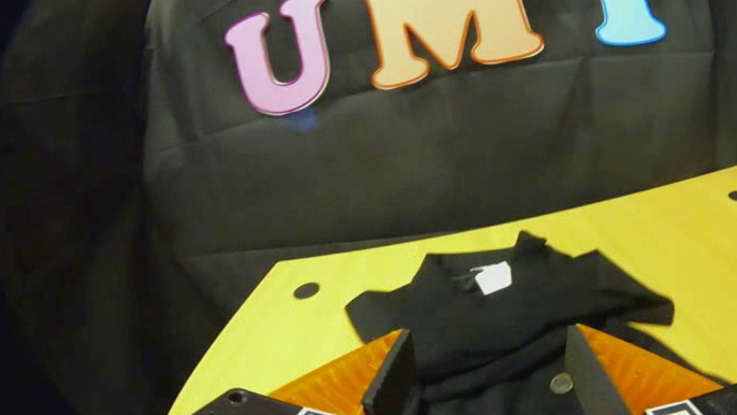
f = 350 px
distance camera pixel (275, 227)
Reply in plain English. Pixel (275, 227) lies at roughly 0.81 m from the camera.
0.1 m — is the black short-sleeved shirt at (508, 330) closer than that to the camera? Reply YES or NO. NO
Depth order question: does pixel (467, 122) come after pixel (383, 282) going away from the camera? Reply YES or NO. YES
distance from camera to pixel (306, 77)? Reply in plain English. Along the camera's viewing axis, pixel (306, 77) is 0.67 m out.
What depth does the camera see pixel (633, 139) at? Reply in plain English. From the viewpoint of this photo, pixel (633, 139) is 0.51 m away.
Which sits further from the lens, pixel (349, 265) or pixel (346, 197)? Reply in plain English. In terms of distance to the camera, between pixel (346, 197) and pixel (349, 265) the larger belongs to pixel (346, 197).
I need the actual distance from pixel (349, 265) to the black short-sleeved shirt at (508, 330), not the on-screen one. Reply in plain English. distance from pixel (349, 265) to the black short-sleeved shirt at (508, 330) is roughly 0.36 m
